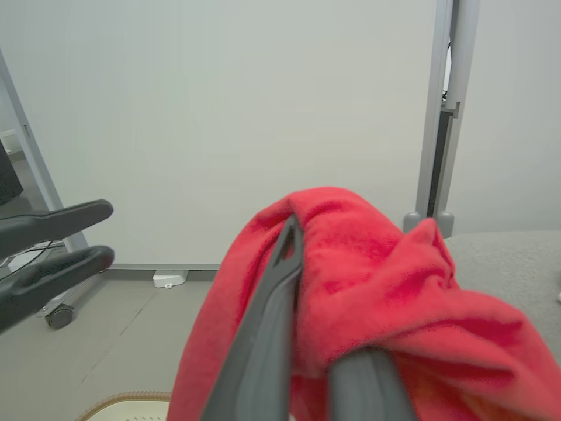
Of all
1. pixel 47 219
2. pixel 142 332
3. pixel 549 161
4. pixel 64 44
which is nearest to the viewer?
pixel 47 219

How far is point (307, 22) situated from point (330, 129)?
0.21 meters

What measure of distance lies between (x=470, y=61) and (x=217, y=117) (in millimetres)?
543

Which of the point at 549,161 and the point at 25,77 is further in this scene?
the point at 25,77

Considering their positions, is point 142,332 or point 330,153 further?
point 142,332

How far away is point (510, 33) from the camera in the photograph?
19.03 inches

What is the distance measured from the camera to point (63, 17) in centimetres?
62.9

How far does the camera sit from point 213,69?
2.045 feet

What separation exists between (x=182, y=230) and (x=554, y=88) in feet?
3.08

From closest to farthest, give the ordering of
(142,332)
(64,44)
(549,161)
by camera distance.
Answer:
(549,161) < (64,44) < (142,332)

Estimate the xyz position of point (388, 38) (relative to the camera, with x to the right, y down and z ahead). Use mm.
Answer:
(208, -336, 533)

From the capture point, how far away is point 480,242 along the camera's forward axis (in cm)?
38.0

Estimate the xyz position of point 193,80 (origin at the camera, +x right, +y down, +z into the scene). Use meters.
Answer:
(-0.188, -0.281, 0.641)

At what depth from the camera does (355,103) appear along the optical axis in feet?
1.97

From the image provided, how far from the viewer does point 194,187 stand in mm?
765

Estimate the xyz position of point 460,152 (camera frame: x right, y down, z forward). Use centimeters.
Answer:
(40.5, -13.0, 60.5)

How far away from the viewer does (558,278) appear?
27.8cm

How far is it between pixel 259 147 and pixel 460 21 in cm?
48.0

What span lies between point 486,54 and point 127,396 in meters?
0.87

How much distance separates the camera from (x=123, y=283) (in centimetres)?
97.1

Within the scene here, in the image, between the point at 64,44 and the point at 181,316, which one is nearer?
the point at 64,44

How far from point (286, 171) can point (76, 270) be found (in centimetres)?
57.1

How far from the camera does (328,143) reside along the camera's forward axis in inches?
25.61
